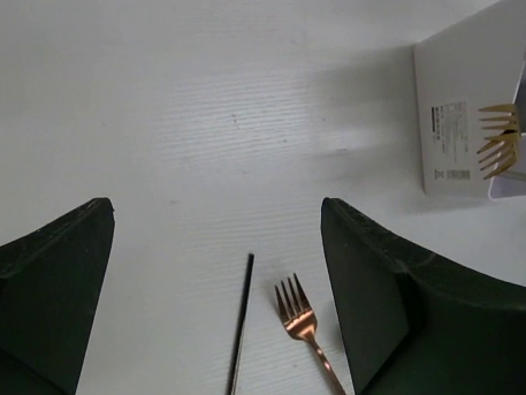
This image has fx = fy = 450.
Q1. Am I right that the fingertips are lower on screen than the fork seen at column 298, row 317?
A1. No.

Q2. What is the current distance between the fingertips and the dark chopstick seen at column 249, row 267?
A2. 21.6 centimeters, roughly.

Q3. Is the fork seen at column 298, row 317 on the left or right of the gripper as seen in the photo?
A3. My answer: right.

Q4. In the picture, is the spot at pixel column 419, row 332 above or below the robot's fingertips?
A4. In the picture, the spot at pixel column 419, row 332 is below the robot's fingertips.

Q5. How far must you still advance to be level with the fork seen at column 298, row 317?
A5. 4.6 centimeters from the fingertips.

